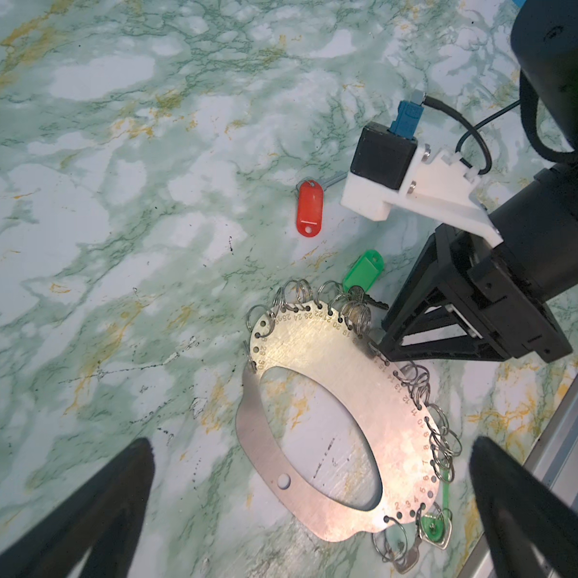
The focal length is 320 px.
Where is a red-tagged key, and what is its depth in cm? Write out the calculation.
Pixel: (310, 191)
Endpoints: (308, 237), (312, 180)
Apparent size = √((312 − 308)² + (237 − 180)²) = 57 px
Physical size ≈ 4.7 cm
Distance from the camera = focal length × physical size ÷ apparent size = 320 × 4.7 ÷ 57 = 26.4 cm
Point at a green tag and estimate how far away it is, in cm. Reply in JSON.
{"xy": [365, 271], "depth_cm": 27.6}
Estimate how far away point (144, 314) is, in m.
0.228
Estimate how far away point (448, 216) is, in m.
0.179
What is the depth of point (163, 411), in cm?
21.3
